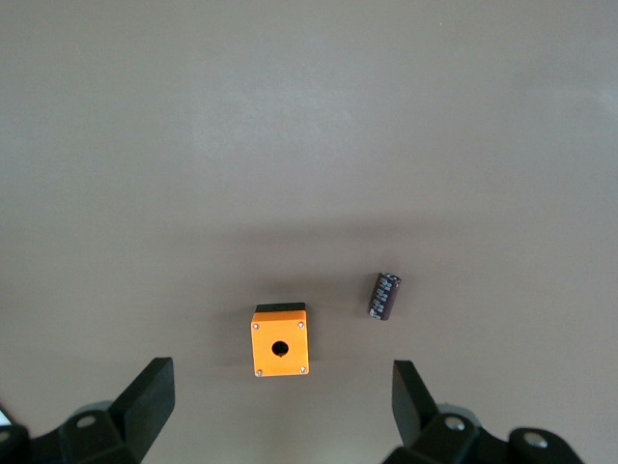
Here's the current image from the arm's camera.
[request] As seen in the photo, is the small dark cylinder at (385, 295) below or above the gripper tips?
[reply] above
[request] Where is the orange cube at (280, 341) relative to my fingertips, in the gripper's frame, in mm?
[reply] left: 28 mm; down: 125 mm; forward: 329 mm
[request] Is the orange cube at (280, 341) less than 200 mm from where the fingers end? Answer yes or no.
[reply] no
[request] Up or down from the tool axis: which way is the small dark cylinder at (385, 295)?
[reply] down
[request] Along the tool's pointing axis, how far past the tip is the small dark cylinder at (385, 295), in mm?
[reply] 354 mm
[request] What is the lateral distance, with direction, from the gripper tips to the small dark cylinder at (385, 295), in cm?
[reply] right: 11.8 cm
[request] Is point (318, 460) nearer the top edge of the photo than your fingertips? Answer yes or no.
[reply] no
